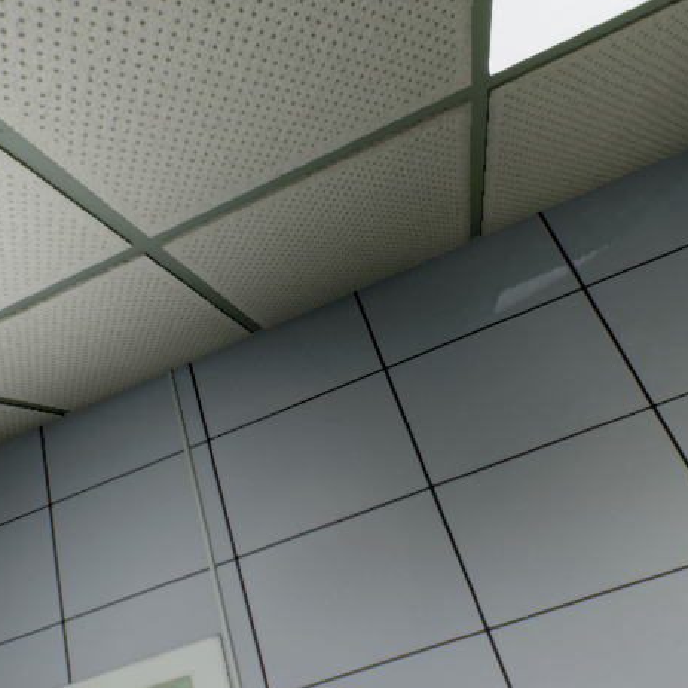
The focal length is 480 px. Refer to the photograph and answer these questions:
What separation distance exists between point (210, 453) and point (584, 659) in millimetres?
1518

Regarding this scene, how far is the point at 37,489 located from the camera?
215cm

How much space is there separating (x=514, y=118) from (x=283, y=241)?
2.56 feet

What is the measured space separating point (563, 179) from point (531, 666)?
5.53 ft

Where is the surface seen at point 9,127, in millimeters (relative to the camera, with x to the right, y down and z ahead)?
(-664, -429, 944)

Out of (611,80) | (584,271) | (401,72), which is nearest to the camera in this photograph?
(401,72)

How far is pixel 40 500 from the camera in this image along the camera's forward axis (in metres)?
2.13

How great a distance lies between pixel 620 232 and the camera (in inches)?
73.1

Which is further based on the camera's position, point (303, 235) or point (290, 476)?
point (290, 476)

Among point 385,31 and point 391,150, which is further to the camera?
point 391,150

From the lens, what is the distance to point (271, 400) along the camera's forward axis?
200 centimetres

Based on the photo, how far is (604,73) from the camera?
1354 mm

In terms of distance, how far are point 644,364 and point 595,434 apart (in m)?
0.31

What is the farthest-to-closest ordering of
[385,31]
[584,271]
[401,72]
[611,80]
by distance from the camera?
[584,271], [611,80], [401,72], [385,31]

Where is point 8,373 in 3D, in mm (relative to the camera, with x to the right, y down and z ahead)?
(-1237, 112, 1730)

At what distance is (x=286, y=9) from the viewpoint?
0.91m

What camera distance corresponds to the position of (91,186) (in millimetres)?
1118

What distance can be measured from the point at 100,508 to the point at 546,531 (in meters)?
1.81

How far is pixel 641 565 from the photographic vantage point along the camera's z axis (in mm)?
1530

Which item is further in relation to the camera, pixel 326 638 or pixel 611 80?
pixel 326 638

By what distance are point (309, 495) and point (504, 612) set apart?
785 millimetres

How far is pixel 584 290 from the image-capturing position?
1825 mm

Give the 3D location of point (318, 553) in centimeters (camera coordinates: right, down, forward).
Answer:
(-10, 79, 178)
